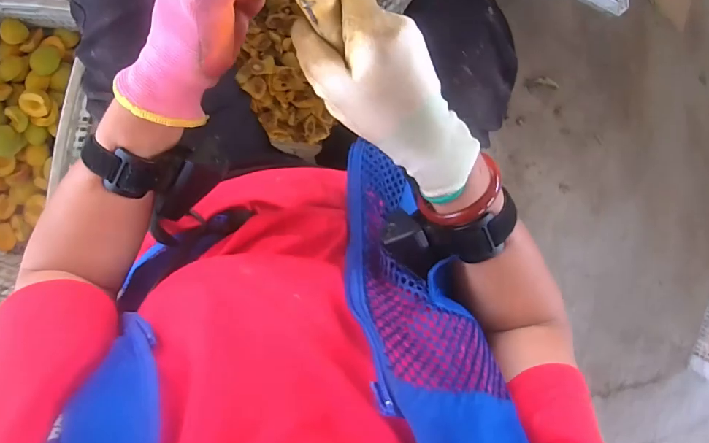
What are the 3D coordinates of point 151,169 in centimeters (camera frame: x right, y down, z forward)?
(-14.9, -3.9, 30.6)

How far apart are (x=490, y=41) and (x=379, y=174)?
0.874 feet

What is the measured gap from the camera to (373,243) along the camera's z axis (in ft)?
1.170

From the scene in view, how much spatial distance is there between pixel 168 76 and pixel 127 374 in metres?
0.179

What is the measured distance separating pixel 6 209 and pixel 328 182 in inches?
30.70

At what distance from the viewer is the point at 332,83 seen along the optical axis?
0.262 metres

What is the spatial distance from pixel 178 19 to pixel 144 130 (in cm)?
8.8

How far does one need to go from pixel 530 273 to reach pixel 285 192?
0.229m

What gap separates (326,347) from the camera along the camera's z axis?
24.0 centimetres

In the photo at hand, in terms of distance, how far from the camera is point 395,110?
26.7 cm

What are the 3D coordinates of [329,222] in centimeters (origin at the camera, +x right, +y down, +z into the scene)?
(-2.0, 0.1, 36.5)

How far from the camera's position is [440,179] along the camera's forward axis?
0.939 feet

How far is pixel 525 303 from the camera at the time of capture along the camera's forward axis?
33.9 cm

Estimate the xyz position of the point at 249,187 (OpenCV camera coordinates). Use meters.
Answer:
(-0.098, -0.032, 0.413)

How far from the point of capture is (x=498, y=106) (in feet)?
1.789

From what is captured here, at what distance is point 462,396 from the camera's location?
237 millimetres

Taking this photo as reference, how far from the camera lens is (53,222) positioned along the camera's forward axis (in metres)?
0.285

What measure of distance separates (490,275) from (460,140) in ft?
0.348
